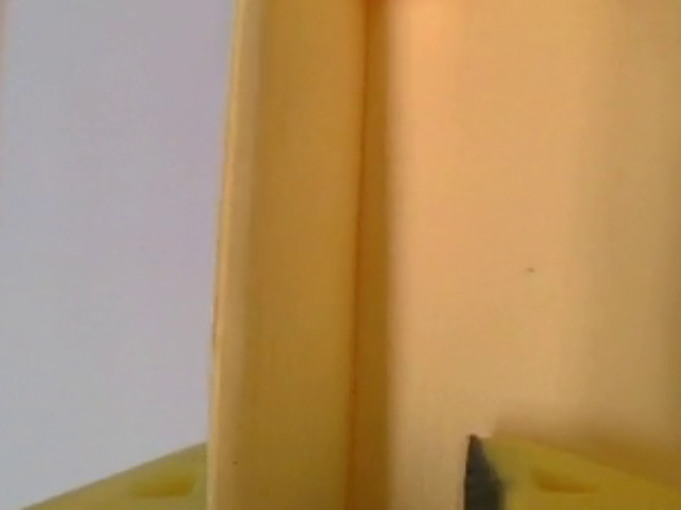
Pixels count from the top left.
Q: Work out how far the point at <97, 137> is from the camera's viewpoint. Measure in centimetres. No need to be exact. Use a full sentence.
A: The point at <97, 137> sits 39 centimetres from the camera.
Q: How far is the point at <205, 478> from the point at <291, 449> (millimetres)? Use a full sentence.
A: A string stretched from the point at <205, 478> to the point at <291, 449> would measure 15 millimetres.
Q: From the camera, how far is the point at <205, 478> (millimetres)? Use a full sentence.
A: The distance between the lens and the point at <205, 478> is 85 millimetres.
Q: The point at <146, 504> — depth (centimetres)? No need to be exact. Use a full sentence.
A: From the lens, the point at <146, 504> is about 8 centimetres away.
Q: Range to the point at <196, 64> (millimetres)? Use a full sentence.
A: In this image, the depth of the point at <196, 64> is roughly 404 millimetres.
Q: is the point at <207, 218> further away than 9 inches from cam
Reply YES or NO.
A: YES
